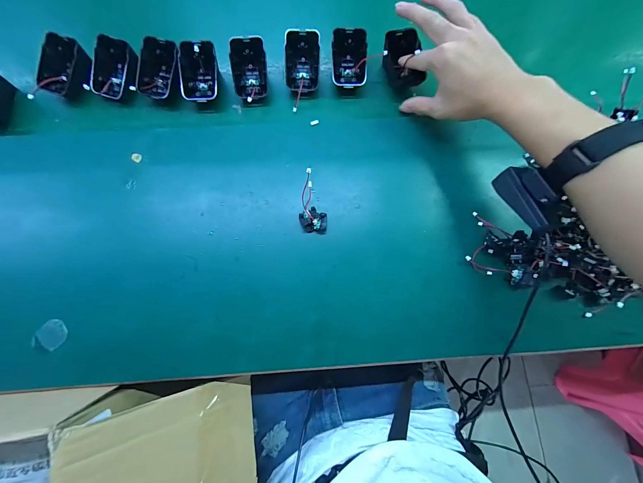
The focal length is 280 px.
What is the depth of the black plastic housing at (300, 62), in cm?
35.8
